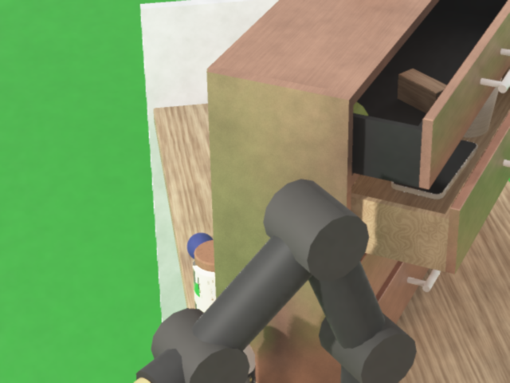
Q1. Is pixel (276, 321) nearer than 3 m to the camera or not?
A1. yes

Q2. Can you tell how far pixel (80, 25) is from the camera? Tell me briefly.
A2. Close to 4.34 m.

Q3. Depth estimate for the block at (418, 89), please. Tell me briefly.
A3. The depth is 1.70 m.

Q4. Who is nearer to the camera, pixel (227, 361) or pixel (52, 273)? Tell me briefly.
A4. It's pixel (227, 361).

Q5. At what distance from the camera does pixel (115, 126) appear? Tell me briefly.
A5. It's roughly 3.78 m from the lens.

Q6. Taking depth into account, what's the distance between the block at (418, 89) and pixel (80, 25)? Tell me briefly.
A6. 2.78 m

Q7. How far does the camera sit from pixel (276, 308)? Tell me briefly.
A7. Roughly 1.50 m.

Q8. Give the depth of pixel (235, 84) relative to the camera. Tell me briefly.
A8. 1.58 m or so.

